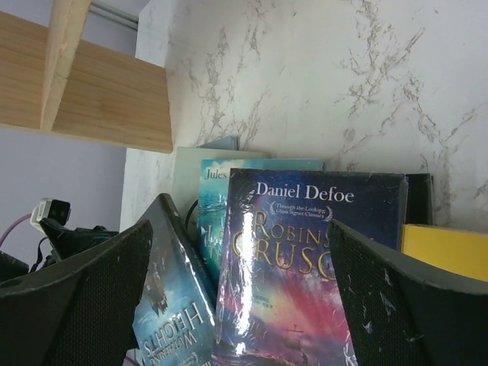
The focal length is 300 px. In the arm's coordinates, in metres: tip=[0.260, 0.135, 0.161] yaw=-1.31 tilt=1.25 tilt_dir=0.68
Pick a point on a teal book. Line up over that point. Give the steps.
Teal book: at (216, 169)
Spot straight below the gripper: (385, 228)
Offset right in the picture ≈ -0.163 m
Offset up in the picture ≈ 0.072 m
Picture right, in the arm's axes = (cos(yaw), sin(yaw)) = (cos(-1.31), sin(-1.31)) = (0.258, -0.966)
Picture up, in the arm's axes = (-sin(yaw), cos(yaw)) = (0.966, 0.258)
Move = offset right * picture right + offset up * picture up = -0.163 * (0.258, -0.966) + 0.072 * (0.966, 0.258) = (0.027, 0.176) m
Target = tip + move = (0.260, 0.135) + (0.027, 0.176) = (0.287, 0.311) m
Distance to move = sqrt(0.027^2 + 0.176^2) = 0.178 m
Lined up before the move (within 0.02 m)? 0.178 >= 0.02, so no
